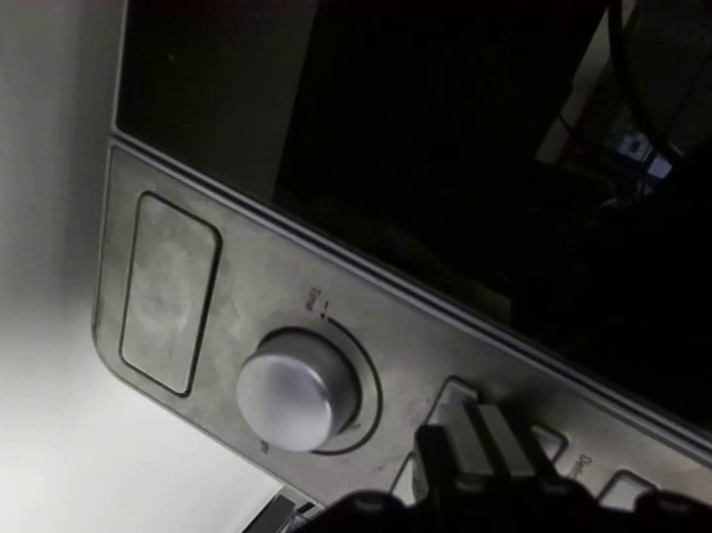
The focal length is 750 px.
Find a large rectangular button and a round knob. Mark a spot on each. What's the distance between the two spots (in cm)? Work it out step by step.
Large rectangular button: pixel (176, 240), depth ≈ 19.1 cm
Round knob: pixel (298, 388), depth ≈ 18.3 cm
Gap in the image plane ≈ 4.9 cm
Depth gap = 19.1 - 18.3 = 0.8 cm
Distance = √(gap in the image plane² + depth gap²) = √(4.9² + 0.8²) = 5.0 cm
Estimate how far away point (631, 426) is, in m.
0.157
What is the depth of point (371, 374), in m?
0.182
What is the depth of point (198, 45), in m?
0.165
